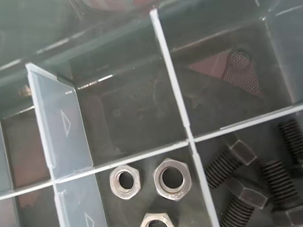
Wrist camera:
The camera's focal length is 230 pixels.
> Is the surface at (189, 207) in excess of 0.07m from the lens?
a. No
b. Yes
b
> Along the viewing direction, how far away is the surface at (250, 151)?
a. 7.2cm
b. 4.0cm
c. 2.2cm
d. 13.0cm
d
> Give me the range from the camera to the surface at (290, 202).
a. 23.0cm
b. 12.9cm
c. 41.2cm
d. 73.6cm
b
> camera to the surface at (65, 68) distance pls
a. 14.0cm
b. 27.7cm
a
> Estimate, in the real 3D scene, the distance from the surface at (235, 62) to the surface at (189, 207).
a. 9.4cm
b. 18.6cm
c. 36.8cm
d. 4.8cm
a
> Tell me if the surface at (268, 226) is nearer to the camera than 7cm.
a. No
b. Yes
a
